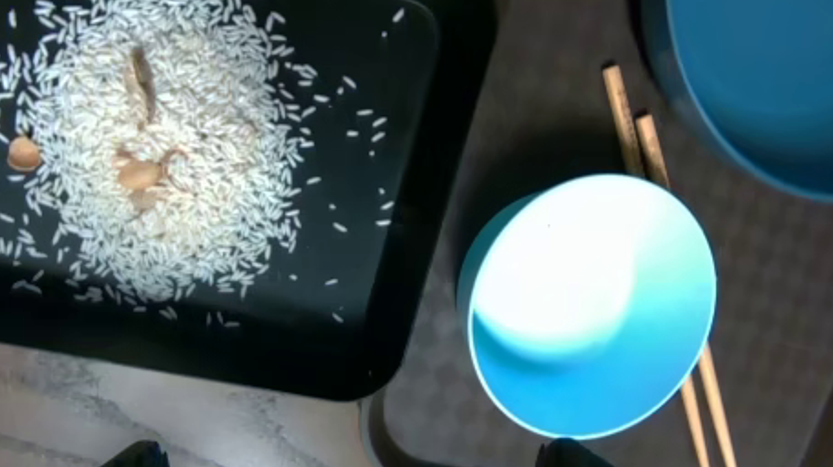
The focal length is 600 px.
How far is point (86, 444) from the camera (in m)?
0.28
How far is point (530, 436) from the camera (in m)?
0.32
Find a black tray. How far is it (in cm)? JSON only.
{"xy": [295, 352], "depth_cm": 28.3}
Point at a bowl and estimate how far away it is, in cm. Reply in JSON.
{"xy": [587, 276], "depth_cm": 30.2}
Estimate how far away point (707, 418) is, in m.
0.34
